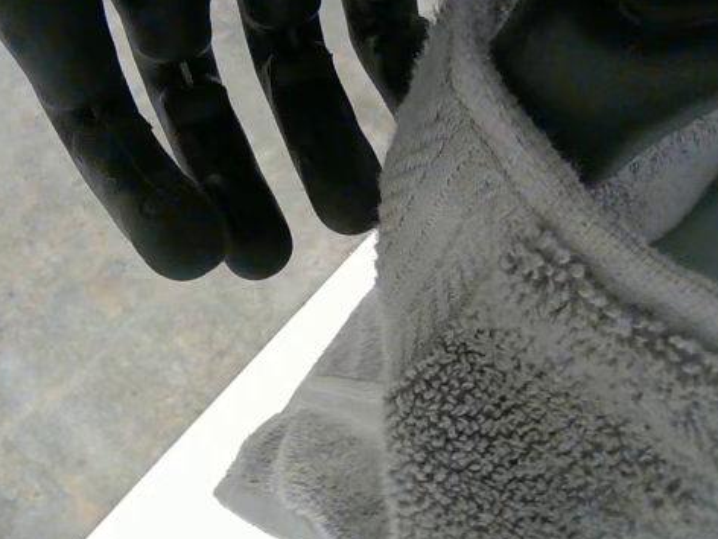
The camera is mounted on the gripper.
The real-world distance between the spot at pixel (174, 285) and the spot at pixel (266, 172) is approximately 15.5 centimetres.
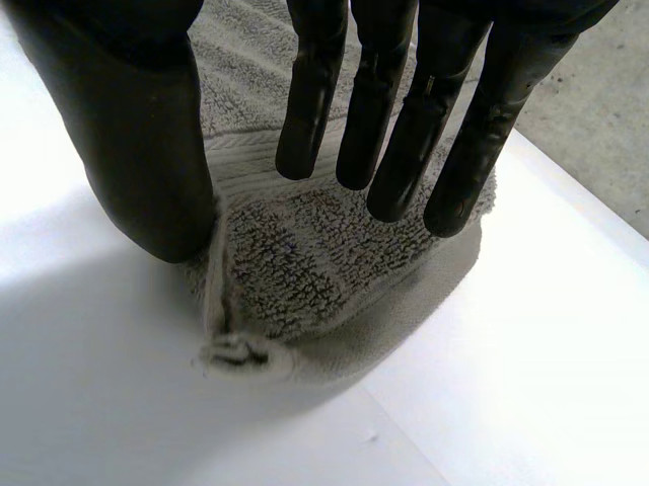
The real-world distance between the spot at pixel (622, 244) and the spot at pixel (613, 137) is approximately 16.8 centimetres.
